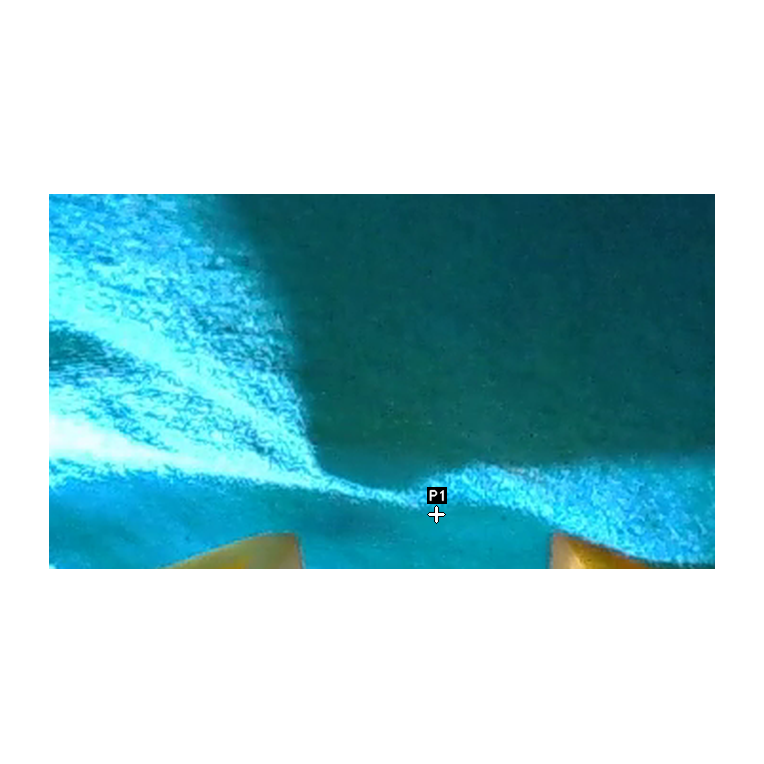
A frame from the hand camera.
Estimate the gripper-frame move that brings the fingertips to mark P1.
1mm right; 1mm up; 8mm forward

